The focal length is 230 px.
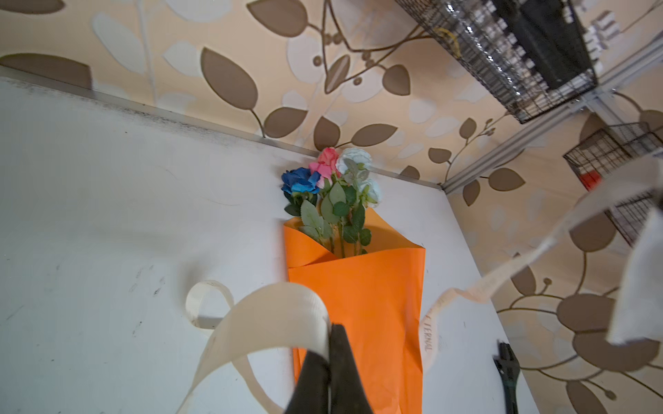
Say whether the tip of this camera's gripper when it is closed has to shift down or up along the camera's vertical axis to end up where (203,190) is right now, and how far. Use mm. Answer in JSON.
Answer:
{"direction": "up", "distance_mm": 77}

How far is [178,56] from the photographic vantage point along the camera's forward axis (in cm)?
36.2

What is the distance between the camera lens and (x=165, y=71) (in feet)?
1.235

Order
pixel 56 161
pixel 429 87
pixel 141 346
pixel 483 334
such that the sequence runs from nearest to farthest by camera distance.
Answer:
pixel 141 346
pixel 56 161
pixel 429 87
pixel 483 334

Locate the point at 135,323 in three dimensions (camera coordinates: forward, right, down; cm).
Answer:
(26.6, -22.6, 12.6)

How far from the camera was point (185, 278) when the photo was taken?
1.019 ft

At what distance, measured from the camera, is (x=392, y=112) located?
0.527 meters

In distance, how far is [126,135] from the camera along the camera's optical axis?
1.170 feet

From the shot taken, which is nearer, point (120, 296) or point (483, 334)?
point (120, 296)

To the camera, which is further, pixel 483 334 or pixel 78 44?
pixel 483 334

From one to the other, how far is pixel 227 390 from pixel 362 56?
0.508m

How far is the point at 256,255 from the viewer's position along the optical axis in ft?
1.225

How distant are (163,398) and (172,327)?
0.066m

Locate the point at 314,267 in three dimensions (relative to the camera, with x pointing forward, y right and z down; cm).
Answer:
(36.6, -2.5, 8.9)

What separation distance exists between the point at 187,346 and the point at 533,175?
0.884 metres

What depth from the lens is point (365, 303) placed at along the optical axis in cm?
36.5

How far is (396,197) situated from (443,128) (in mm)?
205

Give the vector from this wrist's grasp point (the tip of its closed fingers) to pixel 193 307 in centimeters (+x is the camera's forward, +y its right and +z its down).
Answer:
(20.5, -17.6, 7.1)

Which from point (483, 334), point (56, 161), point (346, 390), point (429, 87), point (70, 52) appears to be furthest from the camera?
point (483, 334)

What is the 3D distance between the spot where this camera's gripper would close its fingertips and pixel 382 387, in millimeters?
306

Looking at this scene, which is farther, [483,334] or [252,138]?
[483,334]

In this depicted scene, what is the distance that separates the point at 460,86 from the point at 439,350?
523 mm

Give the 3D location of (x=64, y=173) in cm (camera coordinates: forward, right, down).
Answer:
(29.7, -34.3, -4.1)

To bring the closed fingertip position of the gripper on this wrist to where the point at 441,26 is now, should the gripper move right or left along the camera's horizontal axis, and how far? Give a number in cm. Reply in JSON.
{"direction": "right", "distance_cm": 12.5}

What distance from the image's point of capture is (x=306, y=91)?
44.9 cm

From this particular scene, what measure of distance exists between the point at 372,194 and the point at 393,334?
0.857ft

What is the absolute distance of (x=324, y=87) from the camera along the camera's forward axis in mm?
447
